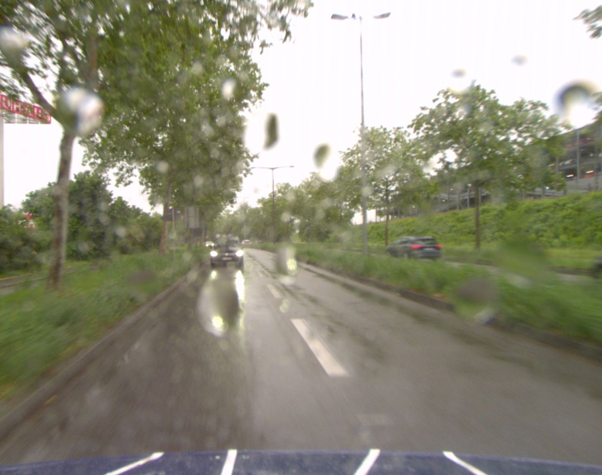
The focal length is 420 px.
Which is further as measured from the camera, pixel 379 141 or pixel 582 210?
pixel 582 210

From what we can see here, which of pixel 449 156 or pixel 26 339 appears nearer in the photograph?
pixel 26 339

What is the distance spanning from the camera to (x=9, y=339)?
4.36m

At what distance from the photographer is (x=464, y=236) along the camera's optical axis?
2083 inches

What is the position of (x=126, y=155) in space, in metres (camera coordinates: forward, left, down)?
(23.87, 10.59, -4.90)

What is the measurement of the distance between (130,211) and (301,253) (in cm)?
5540

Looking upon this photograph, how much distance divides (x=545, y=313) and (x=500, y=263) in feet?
51.9

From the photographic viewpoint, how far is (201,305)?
10.2m

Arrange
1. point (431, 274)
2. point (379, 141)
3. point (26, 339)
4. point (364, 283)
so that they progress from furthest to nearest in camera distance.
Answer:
point (379, 141), point (364, 283), point (431, 274), point (26, 339)

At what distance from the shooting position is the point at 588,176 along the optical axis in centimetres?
8667

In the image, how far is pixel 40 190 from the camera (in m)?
28.8

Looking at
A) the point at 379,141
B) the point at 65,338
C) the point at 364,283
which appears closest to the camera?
the point at 65,338

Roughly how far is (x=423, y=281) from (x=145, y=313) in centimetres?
627

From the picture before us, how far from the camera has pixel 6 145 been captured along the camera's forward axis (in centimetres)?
4966

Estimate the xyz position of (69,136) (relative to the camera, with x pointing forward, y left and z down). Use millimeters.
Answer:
(8566, 5127, -2224)

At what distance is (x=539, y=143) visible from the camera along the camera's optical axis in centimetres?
2290

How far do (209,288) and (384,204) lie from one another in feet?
108

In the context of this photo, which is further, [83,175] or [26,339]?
[83,175]

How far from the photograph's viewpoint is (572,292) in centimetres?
799

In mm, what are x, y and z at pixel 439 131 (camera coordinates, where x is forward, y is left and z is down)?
(26531, -7776, -6233)

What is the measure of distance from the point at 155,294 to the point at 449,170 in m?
23.2

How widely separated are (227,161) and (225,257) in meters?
5.06

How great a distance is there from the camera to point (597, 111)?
15664 millimetres
